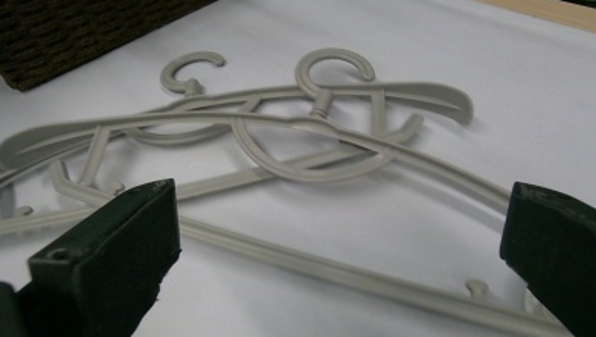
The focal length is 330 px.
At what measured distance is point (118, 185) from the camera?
0.817 ft

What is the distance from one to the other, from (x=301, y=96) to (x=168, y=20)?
0.741 ft

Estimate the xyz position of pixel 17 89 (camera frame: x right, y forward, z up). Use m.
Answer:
(-0.283, 0.338, 0.080)

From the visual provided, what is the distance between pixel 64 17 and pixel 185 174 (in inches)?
8.98

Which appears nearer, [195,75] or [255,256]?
[255,256]

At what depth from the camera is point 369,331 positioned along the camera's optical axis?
0.171 meters

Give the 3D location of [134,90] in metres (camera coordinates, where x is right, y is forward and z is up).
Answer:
(-0.159, 0.326, 0.076)

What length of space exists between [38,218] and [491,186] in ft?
1.002

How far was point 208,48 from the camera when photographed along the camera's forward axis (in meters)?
0.363

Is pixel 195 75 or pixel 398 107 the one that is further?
pixel 195 75

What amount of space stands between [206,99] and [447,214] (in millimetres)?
216

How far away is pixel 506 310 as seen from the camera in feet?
0.548

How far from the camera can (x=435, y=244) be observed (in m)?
0.196

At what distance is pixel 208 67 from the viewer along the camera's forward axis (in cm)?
33.9

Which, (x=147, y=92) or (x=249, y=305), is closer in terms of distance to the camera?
(x=249, y=305)

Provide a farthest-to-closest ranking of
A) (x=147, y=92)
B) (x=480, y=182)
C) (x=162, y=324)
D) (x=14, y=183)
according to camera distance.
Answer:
(x=147, y=92)
(x=14, y=183)
(x=480, y=182)
(x=162, y=324)

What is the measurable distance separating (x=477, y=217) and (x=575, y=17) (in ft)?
1.068

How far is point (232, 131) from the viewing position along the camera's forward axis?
27.3 centimetres

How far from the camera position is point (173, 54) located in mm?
362

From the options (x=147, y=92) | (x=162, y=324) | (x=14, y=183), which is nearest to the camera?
(x=162, y=324)

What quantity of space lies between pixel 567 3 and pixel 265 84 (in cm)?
37.6

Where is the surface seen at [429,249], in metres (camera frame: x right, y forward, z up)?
(0.078, 0.194, -0.048)

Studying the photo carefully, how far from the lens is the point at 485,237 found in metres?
0.194
